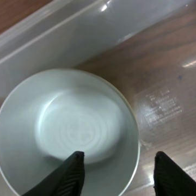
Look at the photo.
- Please report the distance between the fingertips and the white bowl @ (66, 128).
- 10 cm.
